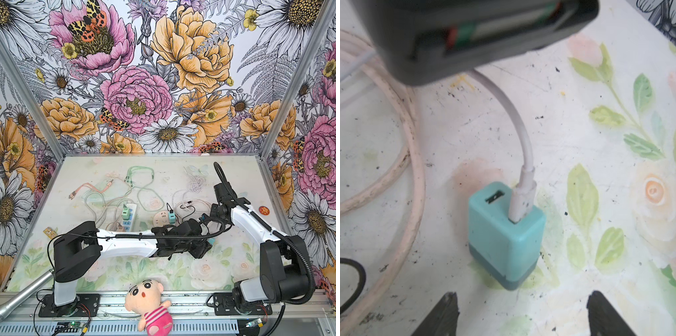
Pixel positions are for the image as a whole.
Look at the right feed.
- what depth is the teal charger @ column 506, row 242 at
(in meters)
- approximately 0.118 metres
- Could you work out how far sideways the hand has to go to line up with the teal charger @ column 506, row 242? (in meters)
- 0.008 metres to the left
